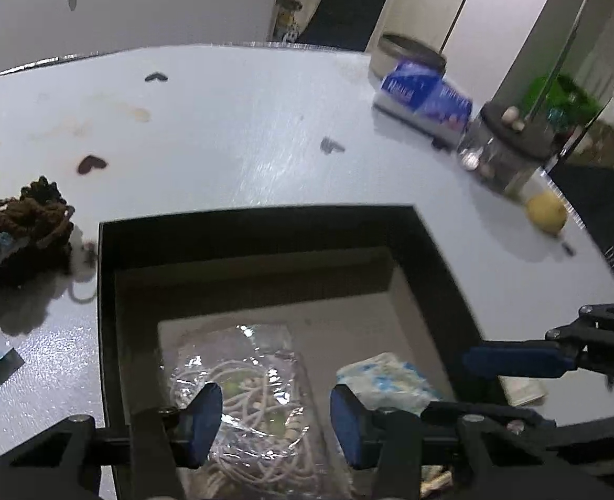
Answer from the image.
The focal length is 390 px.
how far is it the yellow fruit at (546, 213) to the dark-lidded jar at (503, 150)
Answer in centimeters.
~9.4 centimetres
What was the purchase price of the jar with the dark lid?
The price of the jar cannot be determined from the photo.
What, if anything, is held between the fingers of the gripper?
Nothing appears to be held.
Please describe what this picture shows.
The picture shows dark gripper fingers over an open black-sided box containing a clear plastic bag of white cord and another small item, on a white table with a jar, a yellow fruit, a blue package and other objects around it.
